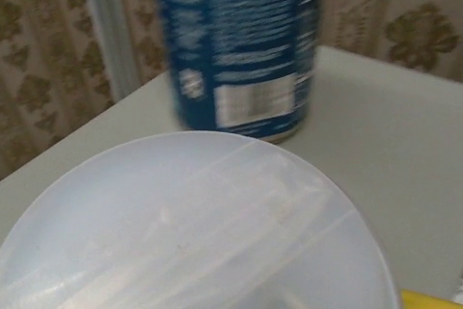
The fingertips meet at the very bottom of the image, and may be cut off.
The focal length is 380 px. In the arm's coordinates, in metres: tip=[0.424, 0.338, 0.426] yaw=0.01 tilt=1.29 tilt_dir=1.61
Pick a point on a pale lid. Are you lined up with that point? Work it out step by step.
Pale lid: at (188, 263)
Going straight down, the gripper lands at: (186, 299)
Gap right in the picture ≈ 0.004 m
Gap up in the picture ≈ -0.008 m (measured in the arm's xy plane; from this camera angle, the point appears above the landing spot)
Picture right, in the arm's axes = (cos(yaw), sin(yaw)) = (cos(0.01), sin(0.01)) = (1.000, 0.010)
Picture up, in the arm's axes = (-sin(yaw), cos(yaw)) = (-0.010, 1.000)
Move = gap right × picture right + gap up × picture up = 0.004 × (1.000, 0.010) + (-0.008) × (-0.010, 1.000) = (0.004, -0.008) m
Target = tip + move = (0.424, 0.338) + (0.004, -0.008) = (0.428, 0.330) m
Distance to move = √(0.004² + (-0.008)²) = 0.009 m
Lined up (within 0.02 m)? 0.009 < 0.02, so yes
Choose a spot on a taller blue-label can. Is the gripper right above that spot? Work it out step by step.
Taller blue-label can: at (241, 31)
Going straight down, the gripper lands at: (186, 299)
Gap right in the picture ≈ 0.029 m
Gap up in the picture ≈ 0.107 m
Picture right, in the arm's axes = (cos(yaw), sin(yaw)) = (cos(0.01), sin(0.01)) = (1.000, 0.010)
Picture up, in the arm's axes = (-sin(yaw), cos(yaw)) = (-0.010, 1.000)
Move = gap right × picture right + gap up × picture up = 0.029 × (1.000, 0.010) + 0.107 × (-0.010, 1.000) = (0.028, 0.107) m
Target = tip + move = (0.424, 0.338) + (0.028, 0.107) = (0.452, 0.445) m
Distance to move = √(0.028² + 0.107²) = 0.111 m
Lined up (within 0.02 m)? 0.111 ≥ 0.02, so no
